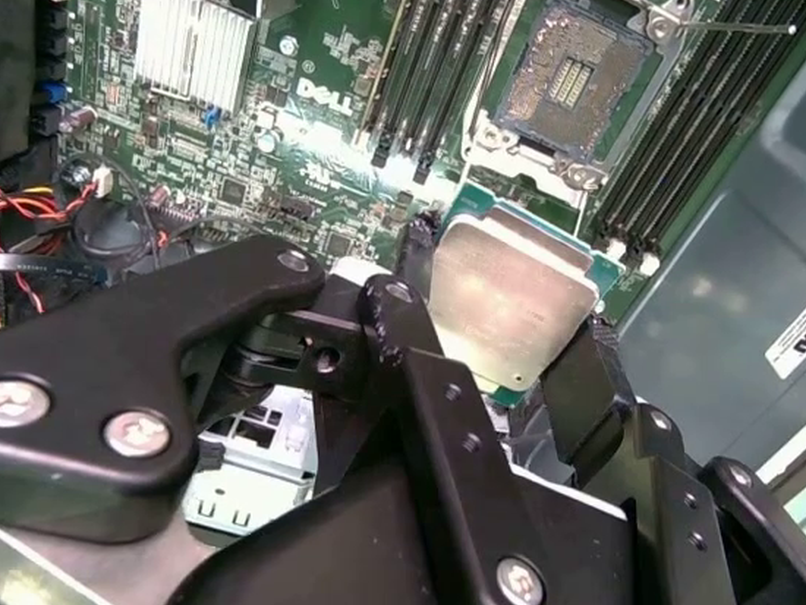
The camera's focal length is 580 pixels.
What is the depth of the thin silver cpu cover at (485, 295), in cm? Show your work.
True span ~ 4.1 cm
Endpoints: (434, 258), (560, 349)
Span in pixels = sqrt((560 - 434)**2 + (349 - 258)**2) = 155 px
Depth = focal length * true span / span in pixels = 580 * 4.1 / 155 = 15.3 cm
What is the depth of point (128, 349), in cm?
7.0
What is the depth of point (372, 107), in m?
0.267
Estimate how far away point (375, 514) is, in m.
0.071
